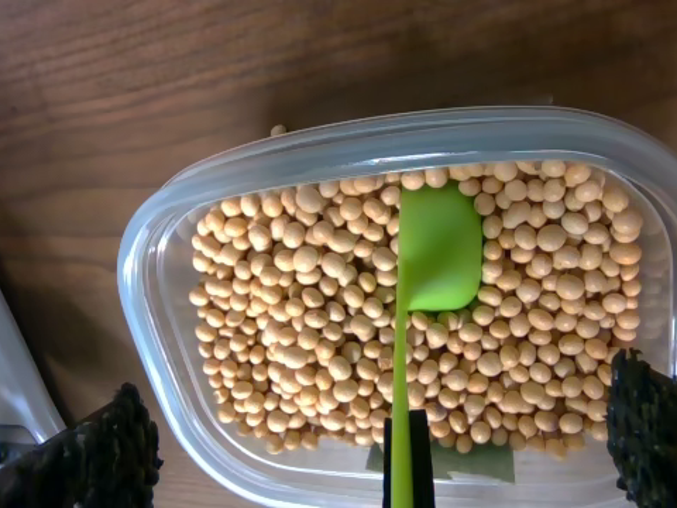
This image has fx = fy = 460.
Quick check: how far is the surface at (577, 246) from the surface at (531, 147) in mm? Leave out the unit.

42

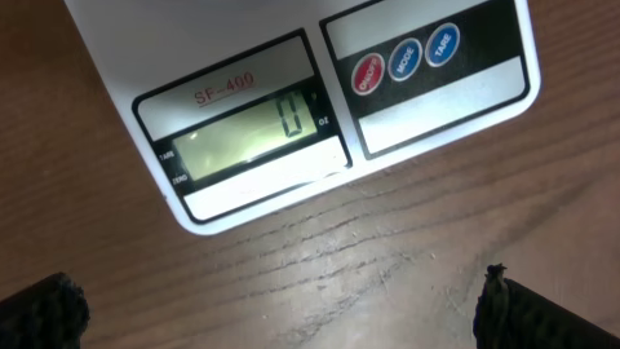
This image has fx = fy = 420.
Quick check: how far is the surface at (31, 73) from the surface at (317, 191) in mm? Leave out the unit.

125

